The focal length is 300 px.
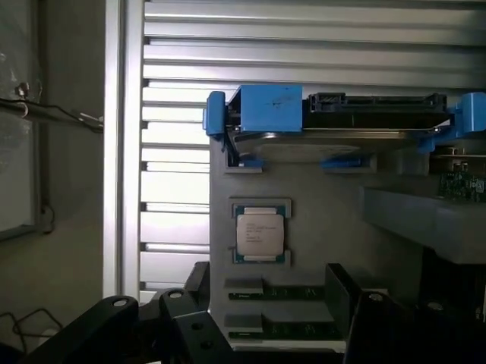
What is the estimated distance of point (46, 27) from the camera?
1.047m

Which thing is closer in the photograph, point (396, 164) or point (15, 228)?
point (396, 164)

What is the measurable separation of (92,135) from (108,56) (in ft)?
2.963

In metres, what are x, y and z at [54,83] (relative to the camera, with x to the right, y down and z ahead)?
(-0.670, -0.366, 1.054)

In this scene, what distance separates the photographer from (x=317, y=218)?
0.913 feet

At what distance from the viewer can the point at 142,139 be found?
0.286 metres

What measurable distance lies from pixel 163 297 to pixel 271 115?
8.1 centimetres

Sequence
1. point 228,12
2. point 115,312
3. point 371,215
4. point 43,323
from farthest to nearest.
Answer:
point 43,323
point 228,12
point 371,215
point 115,312

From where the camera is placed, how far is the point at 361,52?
278 millimetres

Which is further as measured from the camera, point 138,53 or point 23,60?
point 23,60

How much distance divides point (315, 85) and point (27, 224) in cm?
111.5

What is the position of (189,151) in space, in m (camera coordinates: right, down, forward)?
(-0.050, -0.033, 0.286)

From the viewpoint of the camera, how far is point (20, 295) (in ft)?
3.716

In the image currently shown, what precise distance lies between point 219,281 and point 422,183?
0.208 meters

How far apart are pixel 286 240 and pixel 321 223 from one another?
0.121ft

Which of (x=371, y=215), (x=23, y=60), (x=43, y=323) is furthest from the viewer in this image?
(x=43, y=323)

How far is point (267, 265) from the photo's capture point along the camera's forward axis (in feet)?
0.915

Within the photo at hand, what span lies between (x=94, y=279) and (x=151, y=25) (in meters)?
1.081

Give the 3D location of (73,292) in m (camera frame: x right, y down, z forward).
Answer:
(-0.638, 0.405, 1.122)

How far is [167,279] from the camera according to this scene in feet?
0.953

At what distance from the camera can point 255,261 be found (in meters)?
0.271

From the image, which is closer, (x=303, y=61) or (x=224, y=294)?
(x=224, y=294)

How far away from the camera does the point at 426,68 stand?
10.93 inches
